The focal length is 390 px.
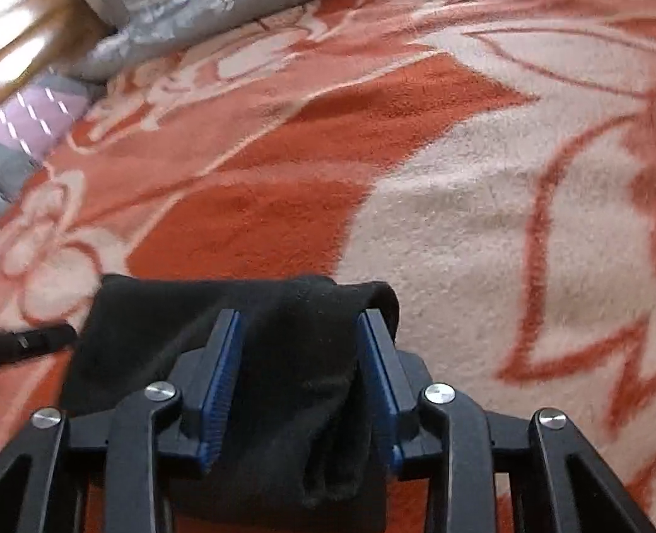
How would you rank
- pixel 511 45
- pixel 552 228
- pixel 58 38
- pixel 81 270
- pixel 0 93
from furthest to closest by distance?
1. pixel 58 38
2. pixel 0 93
3. pixel 81 270
4. pixel 511 45
5. pixel 552 228

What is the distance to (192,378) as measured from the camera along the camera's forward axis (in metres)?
0.090

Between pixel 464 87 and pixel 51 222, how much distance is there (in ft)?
2.321

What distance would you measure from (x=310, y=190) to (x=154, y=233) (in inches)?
7.81

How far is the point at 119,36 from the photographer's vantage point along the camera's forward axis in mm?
1147

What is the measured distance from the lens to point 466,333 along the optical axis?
22.2 cm

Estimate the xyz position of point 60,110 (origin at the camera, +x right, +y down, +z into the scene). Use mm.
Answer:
(-883, -496, 987)

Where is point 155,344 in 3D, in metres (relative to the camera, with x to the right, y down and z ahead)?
(-0.107, 0.051, 0.224)

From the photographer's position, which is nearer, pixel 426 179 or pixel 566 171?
pixel 566 171

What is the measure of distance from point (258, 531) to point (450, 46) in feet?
1.812

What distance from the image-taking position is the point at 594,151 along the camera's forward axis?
25.7 centimetres

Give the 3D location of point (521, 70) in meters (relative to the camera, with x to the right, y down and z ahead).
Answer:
(0.224, -0.211, 0.357)

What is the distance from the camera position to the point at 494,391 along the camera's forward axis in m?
0.192

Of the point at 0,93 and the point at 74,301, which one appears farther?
the point at 0,93

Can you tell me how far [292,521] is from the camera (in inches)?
6.11

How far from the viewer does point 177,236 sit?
1.306ft

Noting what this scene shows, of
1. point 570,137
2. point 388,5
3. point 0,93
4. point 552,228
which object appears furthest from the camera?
point 0,93

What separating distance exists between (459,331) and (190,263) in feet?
0.843

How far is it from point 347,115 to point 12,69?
4.676ft

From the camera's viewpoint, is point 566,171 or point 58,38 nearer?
point 566,171

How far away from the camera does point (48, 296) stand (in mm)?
437

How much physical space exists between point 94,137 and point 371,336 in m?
0.967

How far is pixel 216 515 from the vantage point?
166 millimetres
